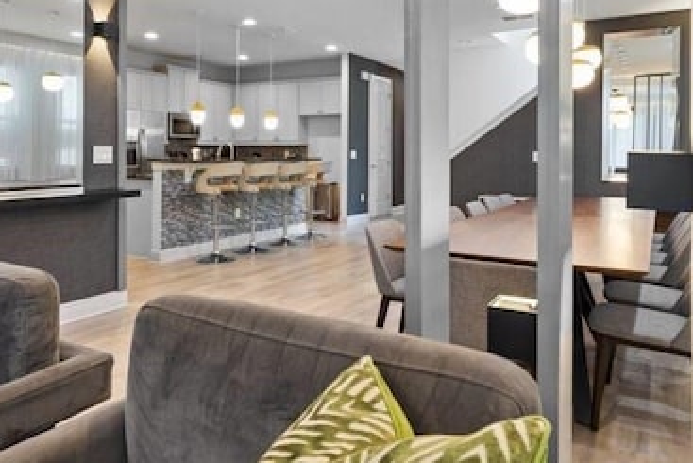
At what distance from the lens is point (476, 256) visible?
104 inches

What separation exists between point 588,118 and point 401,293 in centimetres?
544

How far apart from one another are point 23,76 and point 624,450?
4062 mm

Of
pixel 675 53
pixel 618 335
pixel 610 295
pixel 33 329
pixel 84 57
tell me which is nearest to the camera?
pixel 33 329

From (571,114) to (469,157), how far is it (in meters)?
6.61

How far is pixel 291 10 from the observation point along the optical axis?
654cm

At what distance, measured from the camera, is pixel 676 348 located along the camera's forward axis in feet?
8.41

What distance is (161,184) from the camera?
236 inches

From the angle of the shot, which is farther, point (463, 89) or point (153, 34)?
point (463, 89)

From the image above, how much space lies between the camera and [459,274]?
2706 mm

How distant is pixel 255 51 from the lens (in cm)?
907

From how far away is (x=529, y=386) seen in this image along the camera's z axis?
0.99 metres

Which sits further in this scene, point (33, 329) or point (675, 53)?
point (675, 53)

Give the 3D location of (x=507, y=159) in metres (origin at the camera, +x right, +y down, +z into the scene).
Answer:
(2.04, -0.95, 7.65)

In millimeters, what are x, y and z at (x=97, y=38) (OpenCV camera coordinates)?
(-1811, -1396, 3908)

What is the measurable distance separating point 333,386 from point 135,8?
656 centimetres

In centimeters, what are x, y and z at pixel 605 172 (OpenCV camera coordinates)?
(318, -76, 752)

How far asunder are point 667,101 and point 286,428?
7.57m

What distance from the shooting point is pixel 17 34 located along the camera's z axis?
3.73 metres

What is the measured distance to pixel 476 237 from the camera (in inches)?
125

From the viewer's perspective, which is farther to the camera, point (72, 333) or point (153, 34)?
point (153, 34)

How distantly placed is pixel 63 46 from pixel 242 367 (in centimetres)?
361

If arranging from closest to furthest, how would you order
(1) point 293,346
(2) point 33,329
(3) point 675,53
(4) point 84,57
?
(1) point 293,346 → (2) point 33,329 → (4) point 84,57 → (3) point 675,53
